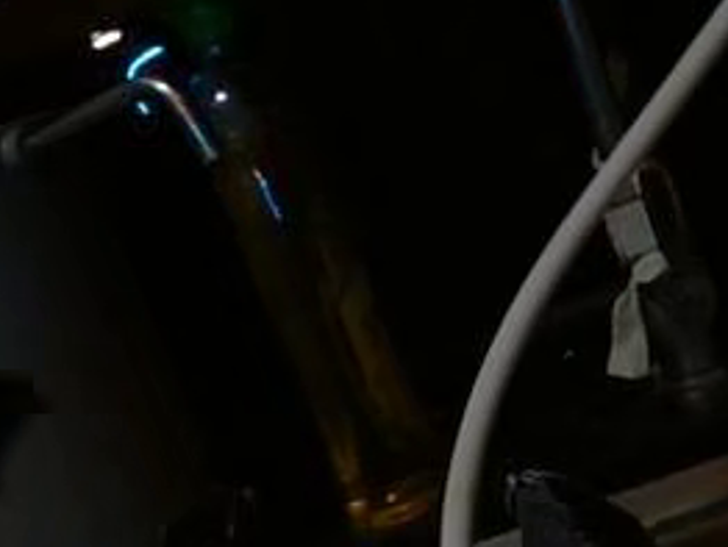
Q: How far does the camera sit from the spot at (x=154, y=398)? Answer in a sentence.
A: The camera is separated from the spot at (x=154, y=398) by 50.2 centimeters.
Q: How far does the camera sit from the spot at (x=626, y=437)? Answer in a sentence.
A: The camera is separated from the spot at (x=626, y=437) by 54.1 centimeters.
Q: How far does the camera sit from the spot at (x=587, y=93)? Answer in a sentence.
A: The camera is separated from the spot at (x=587, y=93) by 52.5 centimeters.
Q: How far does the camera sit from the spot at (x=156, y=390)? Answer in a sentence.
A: The camera is separated from the spot at (x=156, y=390) by 50.5 centimeters.
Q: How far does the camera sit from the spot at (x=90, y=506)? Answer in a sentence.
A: The camera is separated from the spot at (x=90, y=506) by 48.8 centimeters.
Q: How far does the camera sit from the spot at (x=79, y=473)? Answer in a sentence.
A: The camera is separated from the spot at (x=79, y=473) by 48.5 centimeters.
